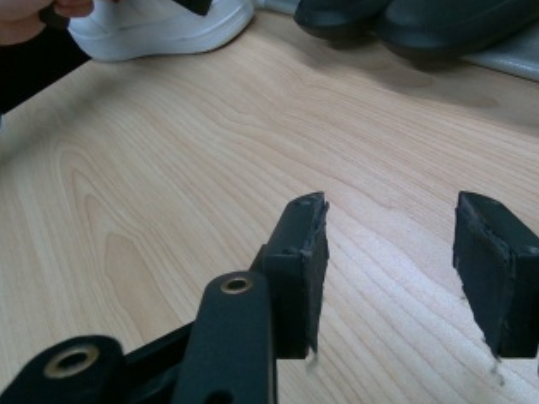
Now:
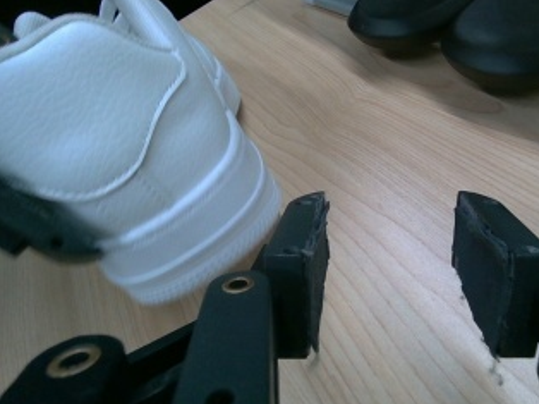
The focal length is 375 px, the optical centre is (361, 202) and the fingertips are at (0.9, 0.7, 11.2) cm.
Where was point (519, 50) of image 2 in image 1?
[438, 27]
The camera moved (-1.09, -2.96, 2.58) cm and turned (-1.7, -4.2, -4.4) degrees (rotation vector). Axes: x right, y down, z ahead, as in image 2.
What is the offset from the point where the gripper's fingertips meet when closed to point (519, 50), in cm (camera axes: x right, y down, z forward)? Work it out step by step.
Match in image 1: (438, 27)
Lens distortion: small
Without the rotation = (438, 27) rotated by (1.7, 4.2, 4.4) degrees = (483, 17)
Shift in x = 483 - 519 = -36 px
Pixels from centre = 483 - 361 = 122 px
Depth = (focal length * move right - pixels from centre * move ahead) / shift = (375 * (-1.09) - 122 * 2.58) / (-36) = (-408.75 - 314.76) / (-36) = -723.51 / (-36) = 20.1 cm
Right of the camera = (x - centre x) * depth / focal length = (519 - 361) * 20.1 / 375 = 8.5 cm
Down from the camera = (y - centre y) * depth / focal length = (50 - 202) * 20.1 / 375 = -8.1 cm
Offset = (right, down, depth) - fingertips = (8.5, -8.1, 20.1) - (0.9, 0.7, 11.2) = (7.6, -8.8, 8.9) cm
Is that point where the fingertips would close? no
